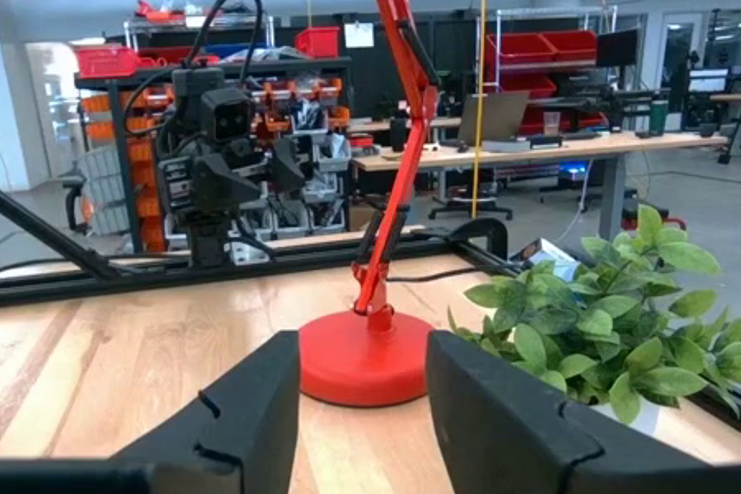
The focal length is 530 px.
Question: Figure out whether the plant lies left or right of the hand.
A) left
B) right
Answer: B)

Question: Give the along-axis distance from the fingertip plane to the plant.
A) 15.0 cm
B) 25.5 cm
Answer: A)

